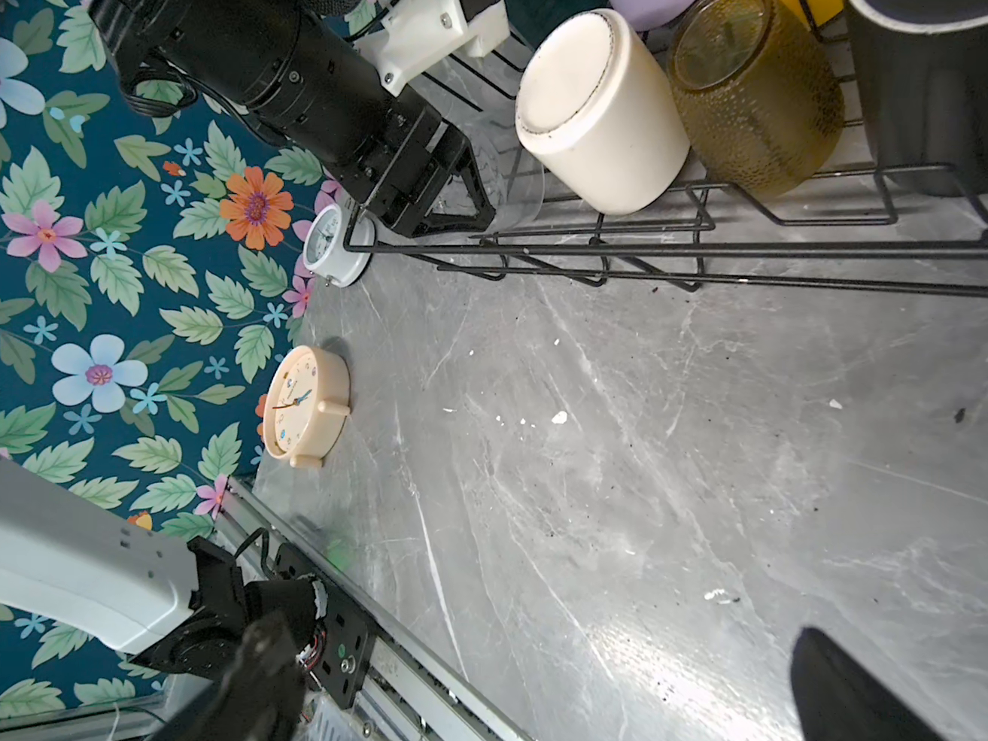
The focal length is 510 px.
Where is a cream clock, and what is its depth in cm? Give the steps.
Position in the image: (308, 397)
Endpoints: (281, 459), (331, 352)
Size in the image = √((331 - 281)² + (459 - 352)²) = 118 px
Real size ≈ 12.8 cm
Depth = focal length × real size / size in the image = 510 × 12.8 / 118 = 55.3 cm
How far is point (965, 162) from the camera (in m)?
0.202
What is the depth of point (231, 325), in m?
0.705
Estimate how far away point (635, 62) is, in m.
0.268
